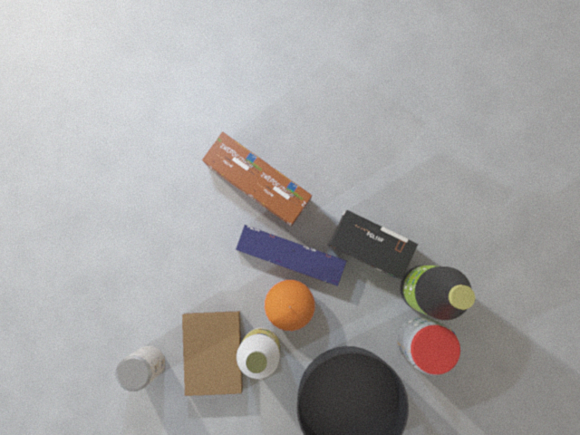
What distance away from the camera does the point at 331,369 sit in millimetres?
1284

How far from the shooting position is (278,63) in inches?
51.75

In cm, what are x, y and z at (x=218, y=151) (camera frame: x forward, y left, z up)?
(121.3, 11.0, 10.1)

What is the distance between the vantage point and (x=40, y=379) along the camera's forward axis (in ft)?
4.225

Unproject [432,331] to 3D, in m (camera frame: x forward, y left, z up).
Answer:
(1.149, -0.208, -0.166)

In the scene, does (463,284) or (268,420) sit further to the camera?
(268,420)

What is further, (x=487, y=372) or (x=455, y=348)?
(x=487, y=372)

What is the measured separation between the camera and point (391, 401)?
128.2cm

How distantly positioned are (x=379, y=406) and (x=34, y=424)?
56.2cm

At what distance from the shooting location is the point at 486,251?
51.11 inches

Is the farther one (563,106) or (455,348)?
(563,106)

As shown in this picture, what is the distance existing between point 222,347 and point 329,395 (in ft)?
0.633

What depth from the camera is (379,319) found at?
1.293m

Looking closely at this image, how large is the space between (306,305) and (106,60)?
528 mm

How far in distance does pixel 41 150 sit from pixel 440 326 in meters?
0.707

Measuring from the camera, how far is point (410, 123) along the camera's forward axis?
4.295 feet

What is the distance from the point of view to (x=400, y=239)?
1.223 meters
